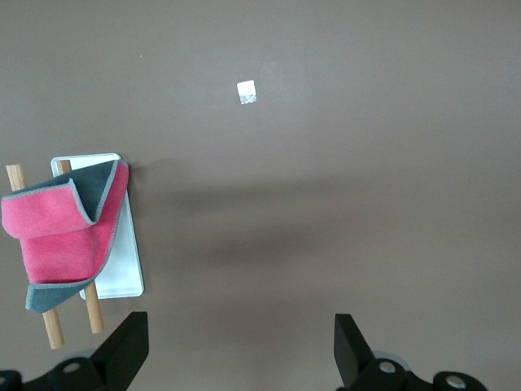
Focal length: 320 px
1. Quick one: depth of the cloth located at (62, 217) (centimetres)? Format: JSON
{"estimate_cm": 37.1}
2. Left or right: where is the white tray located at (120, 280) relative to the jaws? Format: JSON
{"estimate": "left"}
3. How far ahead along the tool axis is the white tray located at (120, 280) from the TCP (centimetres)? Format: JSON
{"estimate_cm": 35.8}
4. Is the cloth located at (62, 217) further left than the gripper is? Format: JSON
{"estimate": true}
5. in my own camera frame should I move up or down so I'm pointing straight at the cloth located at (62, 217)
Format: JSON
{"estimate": "up"}
